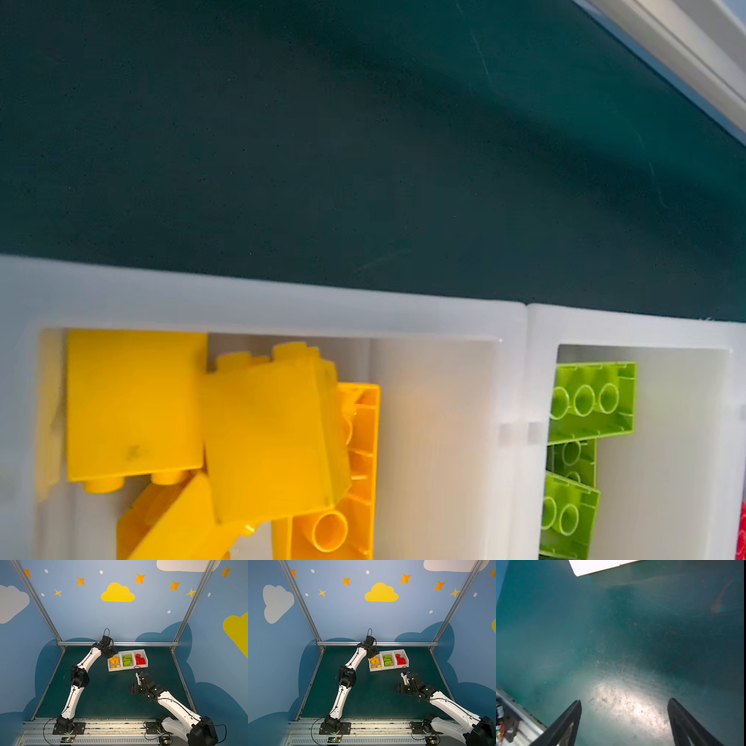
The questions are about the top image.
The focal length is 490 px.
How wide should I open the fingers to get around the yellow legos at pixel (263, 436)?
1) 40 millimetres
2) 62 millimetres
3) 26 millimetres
1)
